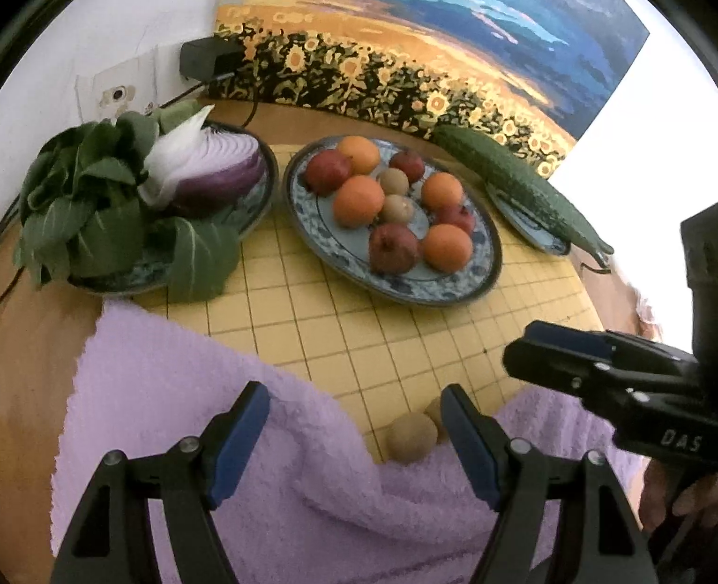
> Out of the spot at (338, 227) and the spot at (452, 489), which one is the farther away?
spot at (338, 227)
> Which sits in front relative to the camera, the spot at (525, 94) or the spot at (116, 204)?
spot at (116, 204)
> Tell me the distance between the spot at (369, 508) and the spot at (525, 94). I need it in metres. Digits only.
0.428
